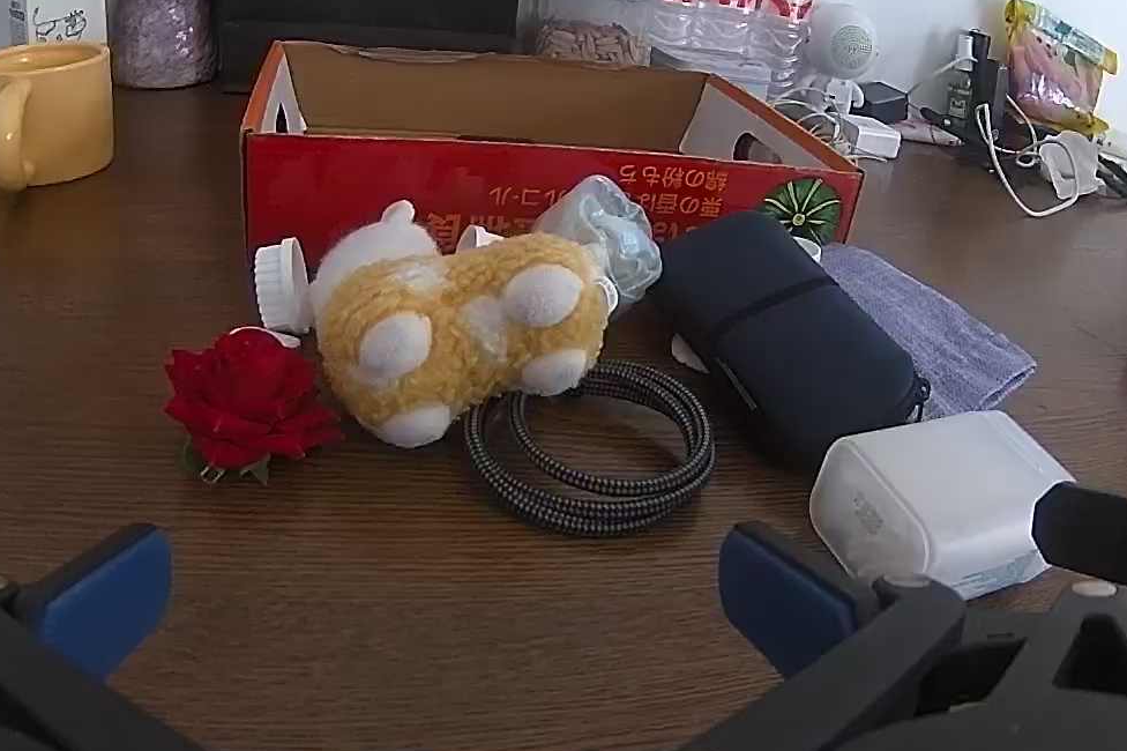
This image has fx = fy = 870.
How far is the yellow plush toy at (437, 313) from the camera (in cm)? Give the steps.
Physical span ≈ 10.5 cm
Edges: (319, 359), (602, 251)
Span in pixels = √((602 - 319)² + (359 - 251)²) = 303 px
Distance = focal length × physical span / span in pixels = 870 × 10.5 / 303 = 30.1 cm
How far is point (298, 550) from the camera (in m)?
0.260
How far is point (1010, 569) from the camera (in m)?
0.237
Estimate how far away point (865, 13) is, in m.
0.845
